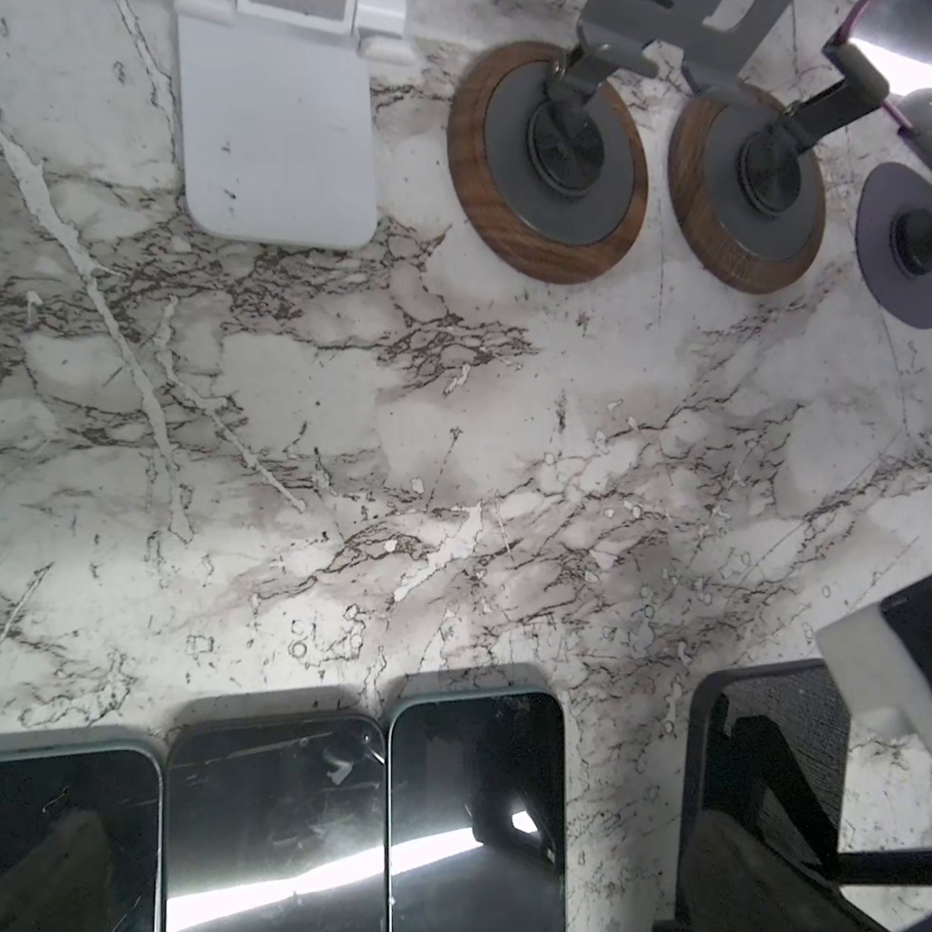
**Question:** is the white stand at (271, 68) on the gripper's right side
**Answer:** nope

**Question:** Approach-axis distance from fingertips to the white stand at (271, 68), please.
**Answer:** 0.190 m

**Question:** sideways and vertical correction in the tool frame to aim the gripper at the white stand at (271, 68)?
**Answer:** left: 0.040 m, up: 0.124 m

